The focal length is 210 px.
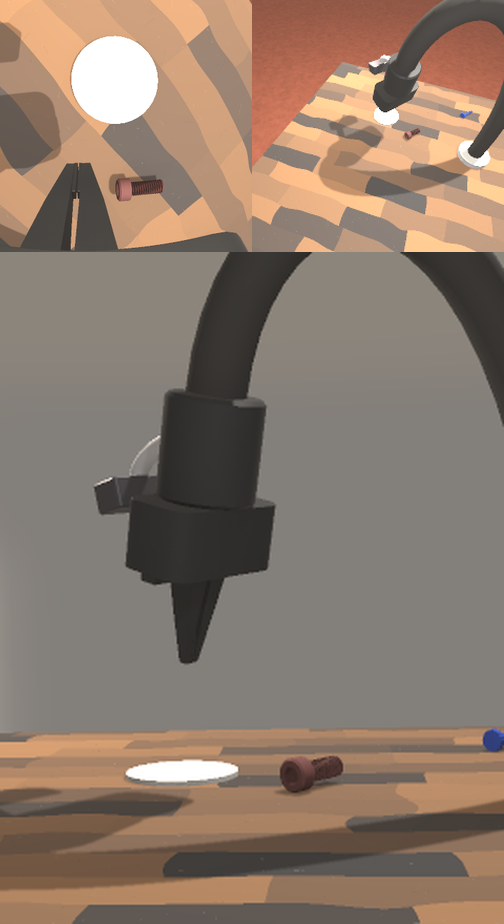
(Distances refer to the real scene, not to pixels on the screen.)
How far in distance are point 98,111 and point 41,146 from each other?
69 mm

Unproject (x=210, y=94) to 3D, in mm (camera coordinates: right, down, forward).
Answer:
(105, -38, 238)

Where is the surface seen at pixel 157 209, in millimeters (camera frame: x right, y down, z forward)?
(43, 103, 245)

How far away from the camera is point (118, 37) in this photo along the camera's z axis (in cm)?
19.6

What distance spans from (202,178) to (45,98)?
21.2 centimetres

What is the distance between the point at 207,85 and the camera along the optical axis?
0.235m

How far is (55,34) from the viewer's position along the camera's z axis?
183 mm

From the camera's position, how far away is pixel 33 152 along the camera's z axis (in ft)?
0.642

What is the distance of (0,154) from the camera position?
0.612ft

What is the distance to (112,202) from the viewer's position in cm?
22.7

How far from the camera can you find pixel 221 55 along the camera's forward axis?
0.771 feet

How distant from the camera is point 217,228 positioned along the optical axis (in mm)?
284

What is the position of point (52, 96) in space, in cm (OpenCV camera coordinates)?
(-7.1, -3.0, 19.2)

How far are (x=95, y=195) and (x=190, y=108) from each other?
18.0 centimetres

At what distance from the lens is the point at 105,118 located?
20.6cm
